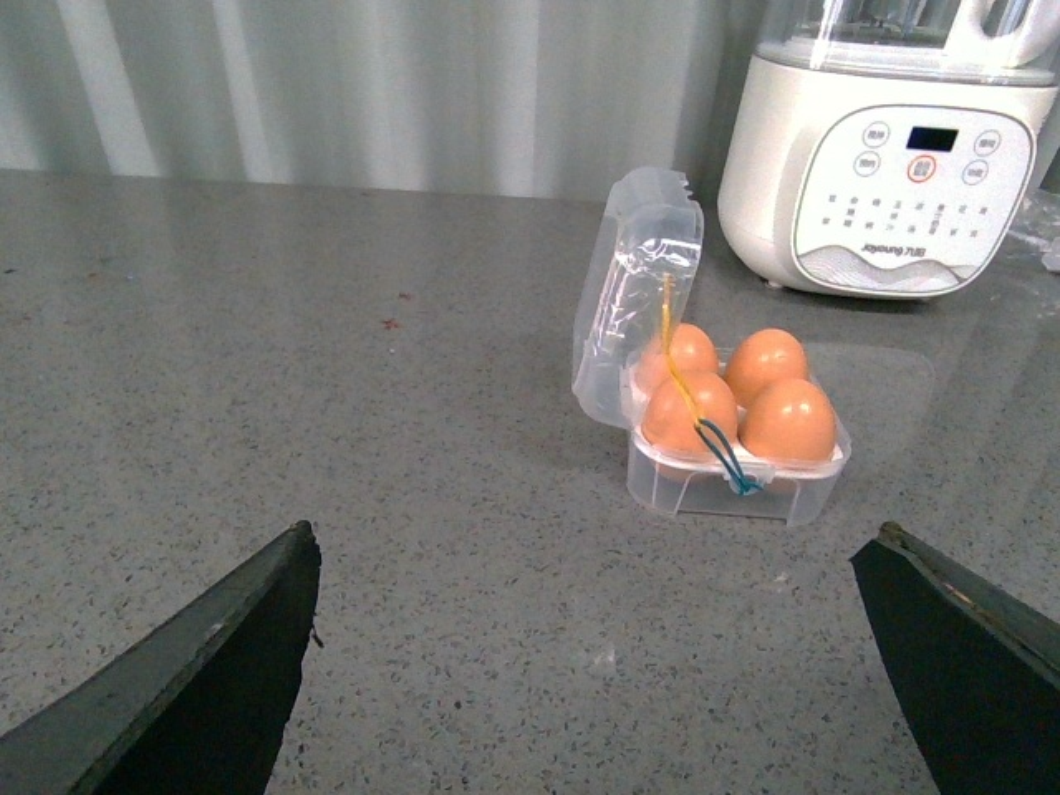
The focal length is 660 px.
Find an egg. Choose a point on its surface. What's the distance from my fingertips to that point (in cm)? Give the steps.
Where the fingertips would meet: at (587, 546), depth: about 10.2 cm
Egg: at (789, 423), depth: about 28.7 cm
Forward = object depth - fingertip depth = 28.7 - 10.2 = 18.5 cm
Right of the fingertips: about 10.4 cm
Down from the fingertips: about -1.5 cm
Total distance = sqrt(forward^2 + right^2 + down^2) = sqrt(18.5^2 + 10.4^2 + (-1.5)^2) = 21.3 cm
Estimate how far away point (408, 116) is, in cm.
70.5
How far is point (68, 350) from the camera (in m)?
0.409
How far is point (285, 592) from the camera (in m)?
0.087
